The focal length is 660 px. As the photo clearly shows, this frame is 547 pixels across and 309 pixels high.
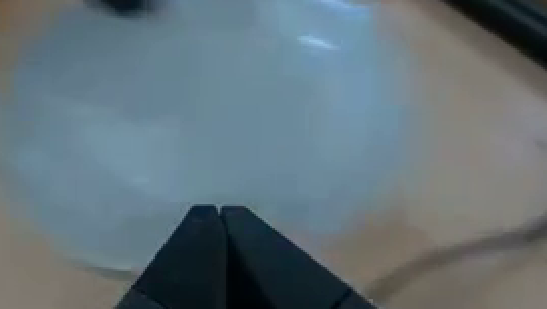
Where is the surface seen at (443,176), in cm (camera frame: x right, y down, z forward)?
(8.0, 1.0, 34.2)

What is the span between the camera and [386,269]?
305 millimetres

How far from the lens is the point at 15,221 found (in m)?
0.333

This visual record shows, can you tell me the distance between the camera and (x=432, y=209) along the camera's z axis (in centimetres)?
32.8

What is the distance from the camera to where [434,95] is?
15.09 inches

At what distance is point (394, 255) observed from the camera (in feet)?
1.018

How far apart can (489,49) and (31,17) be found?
0.316m

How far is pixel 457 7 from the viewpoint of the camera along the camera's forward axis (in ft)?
1.441

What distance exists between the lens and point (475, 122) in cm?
36.7

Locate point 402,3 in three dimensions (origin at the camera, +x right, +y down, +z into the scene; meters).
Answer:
(0.083, -0.100, 0.451)

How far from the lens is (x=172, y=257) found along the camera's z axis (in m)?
0.084

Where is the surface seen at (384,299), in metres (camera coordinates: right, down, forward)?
(0.045, 0.061, 0.294)

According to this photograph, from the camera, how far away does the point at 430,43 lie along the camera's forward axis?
0.418 metres
